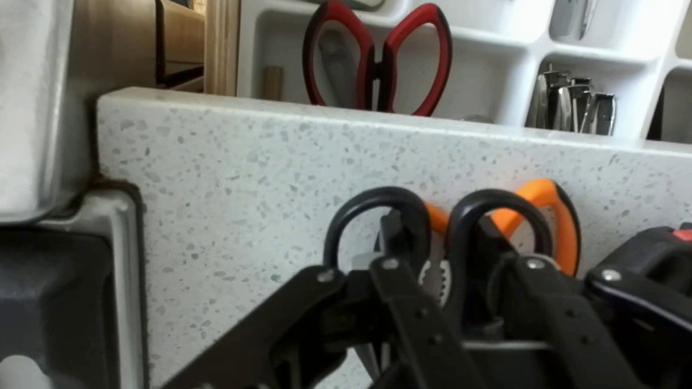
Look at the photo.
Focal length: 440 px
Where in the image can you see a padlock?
I can't answer that: there isn't a padlock in the photo.
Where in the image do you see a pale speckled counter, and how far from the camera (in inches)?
column 237, row 160, 7 inches
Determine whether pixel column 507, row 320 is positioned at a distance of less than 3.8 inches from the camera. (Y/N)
N
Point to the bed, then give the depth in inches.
I can't answer that: there isn't a bed in the photo.
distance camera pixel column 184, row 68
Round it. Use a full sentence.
As far as I can tell, pixel column 184, row 68 is 11 inches from the camera.
